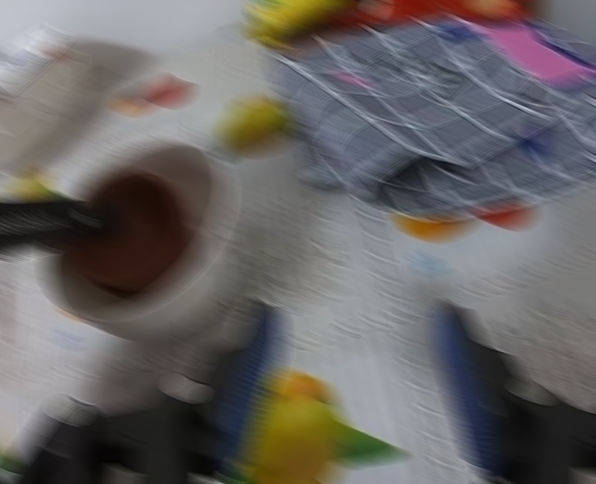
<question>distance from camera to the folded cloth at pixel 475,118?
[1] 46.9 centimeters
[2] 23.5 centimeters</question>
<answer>2</answer>
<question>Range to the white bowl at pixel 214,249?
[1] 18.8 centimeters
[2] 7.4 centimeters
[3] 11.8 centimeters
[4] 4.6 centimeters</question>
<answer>1</answer>
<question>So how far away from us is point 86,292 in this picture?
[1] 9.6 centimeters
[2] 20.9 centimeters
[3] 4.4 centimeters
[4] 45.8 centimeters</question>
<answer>2</answer>
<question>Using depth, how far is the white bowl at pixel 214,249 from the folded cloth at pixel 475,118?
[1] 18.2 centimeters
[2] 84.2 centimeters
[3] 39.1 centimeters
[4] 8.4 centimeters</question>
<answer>1</answer>
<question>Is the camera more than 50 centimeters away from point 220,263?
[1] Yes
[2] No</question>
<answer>2</answer>
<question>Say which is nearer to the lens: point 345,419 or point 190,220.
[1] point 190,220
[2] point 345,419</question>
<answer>2</answer>
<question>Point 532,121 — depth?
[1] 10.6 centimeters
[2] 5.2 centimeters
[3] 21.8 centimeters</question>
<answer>3</answer>
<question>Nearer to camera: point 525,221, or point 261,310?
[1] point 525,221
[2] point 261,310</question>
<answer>2</answer>
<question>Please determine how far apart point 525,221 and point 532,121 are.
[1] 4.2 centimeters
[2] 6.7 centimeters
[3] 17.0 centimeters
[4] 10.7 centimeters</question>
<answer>2</answer>
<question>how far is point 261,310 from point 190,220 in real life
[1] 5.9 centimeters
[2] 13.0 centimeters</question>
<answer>2</answer>
